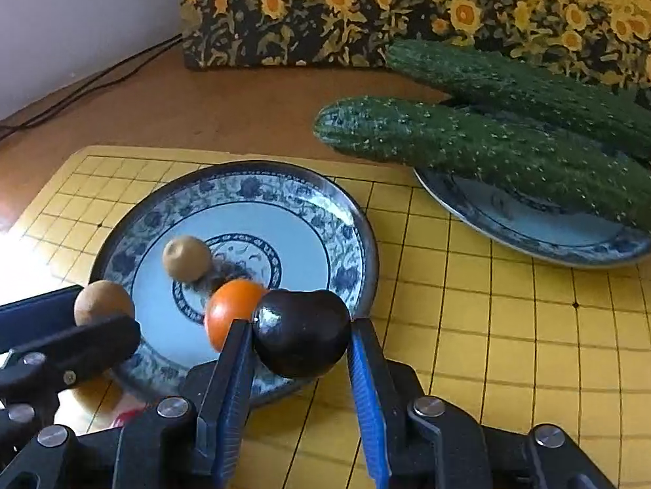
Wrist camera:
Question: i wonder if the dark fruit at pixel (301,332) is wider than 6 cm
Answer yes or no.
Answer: No.

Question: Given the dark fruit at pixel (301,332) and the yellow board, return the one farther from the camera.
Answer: yellow board

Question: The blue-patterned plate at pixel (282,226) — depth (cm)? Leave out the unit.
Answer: 21.6

